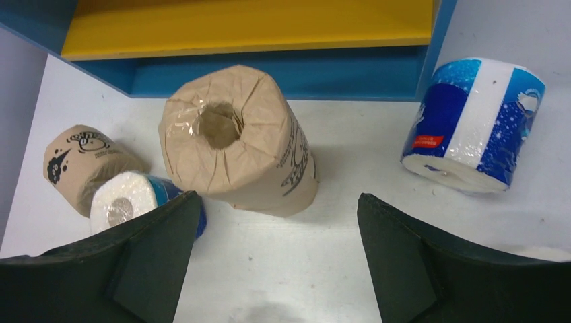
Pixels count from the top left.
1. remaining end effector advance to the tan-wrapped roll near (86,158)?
roughly 19.3 cm
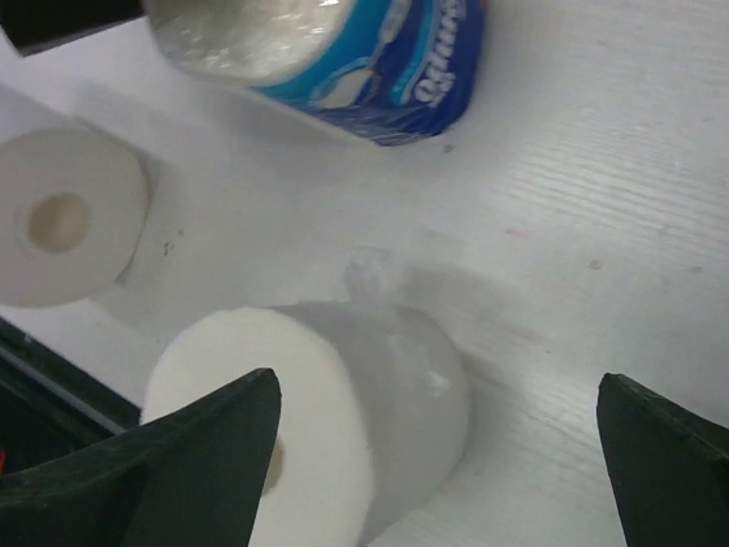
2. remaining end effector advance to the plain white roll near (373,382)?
roughly 3.1 cm
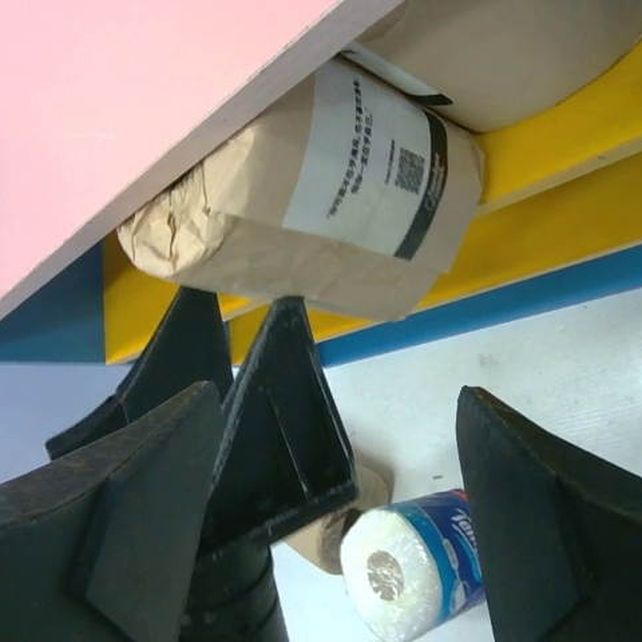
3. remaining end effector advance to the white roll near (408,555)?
roughly 7.3 cm
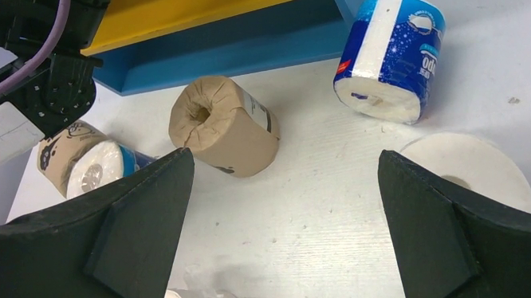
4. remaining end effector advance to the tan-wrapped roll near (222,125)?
roughly 16.3 cm
